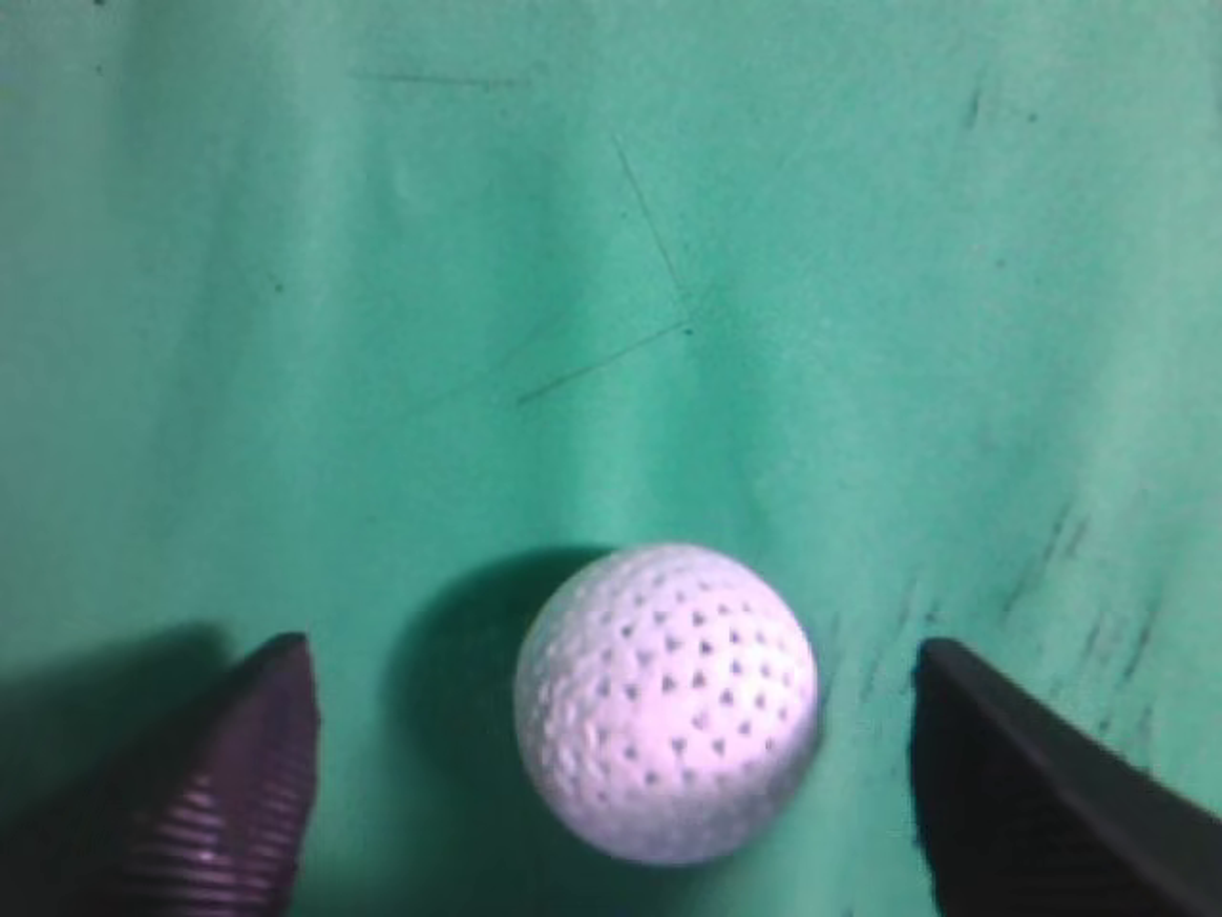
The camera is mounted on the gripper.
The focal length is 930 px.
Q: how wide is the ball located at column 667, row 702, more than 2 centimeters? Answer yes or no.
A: yes
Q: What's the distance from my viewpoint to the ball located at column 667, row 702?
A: 11.1 centimeters
